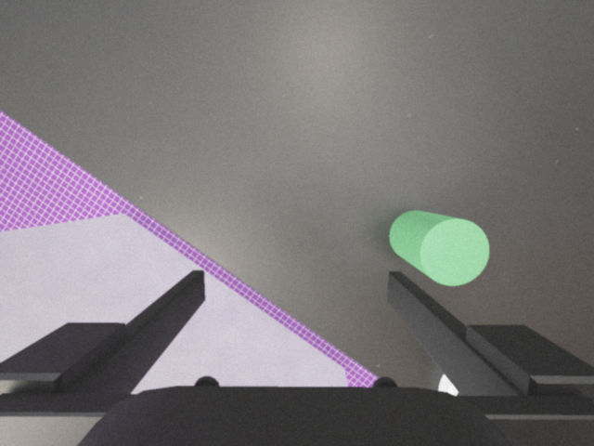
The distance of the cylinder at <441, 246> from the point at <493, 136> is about 15.0 centimetres.
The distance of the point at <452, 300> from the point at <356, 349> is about 11.7 centimetres.
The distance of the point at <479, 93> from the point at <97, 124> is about 38.5 centimetres.
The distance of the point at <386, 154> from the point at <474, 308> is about 19.2 centimetres.
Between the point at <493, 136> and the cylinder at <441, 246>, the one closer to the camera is the cylinder at <441, 246>.
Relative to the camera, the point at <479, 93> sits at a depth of 28.1 centimetres.
